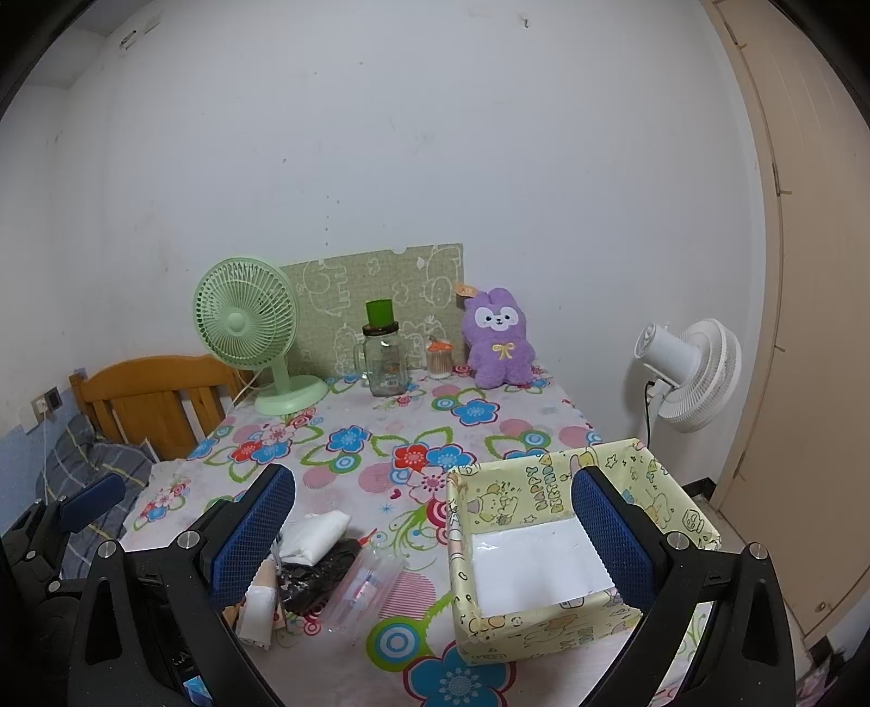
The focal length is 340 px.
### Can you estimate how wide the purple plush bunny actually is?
11.9 centimetres

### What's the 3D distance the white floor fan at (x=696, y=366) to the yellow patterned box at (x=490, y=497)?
64.8 centimetres

